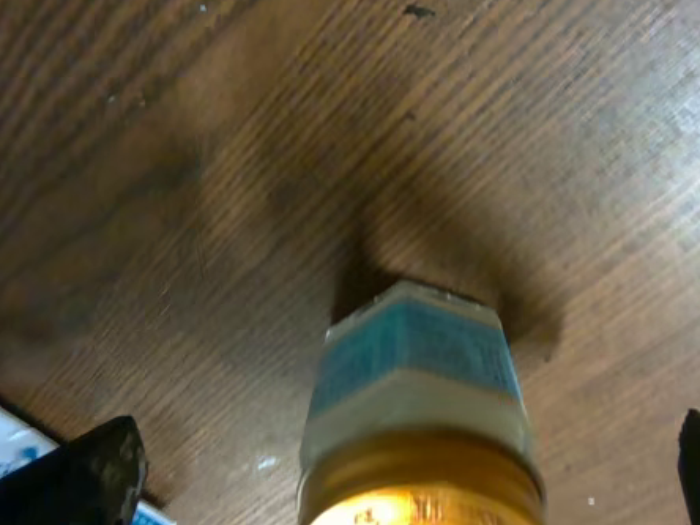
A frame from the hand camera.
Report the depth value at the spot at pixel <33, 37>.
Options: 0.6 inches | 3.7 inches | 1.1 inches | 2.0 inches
3.7 inches
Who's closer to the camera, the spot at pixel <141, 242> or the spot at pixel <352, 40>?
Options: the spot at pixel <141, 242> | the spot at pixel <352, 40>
the spot at pixel <352, 40>
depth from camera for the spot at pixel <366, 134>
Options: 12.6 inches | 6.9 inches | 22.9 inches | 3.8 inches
3.8 inches
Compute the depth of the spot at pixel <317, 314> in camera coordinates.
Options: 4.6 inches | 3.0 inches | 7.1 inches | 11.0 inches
4.6 inches
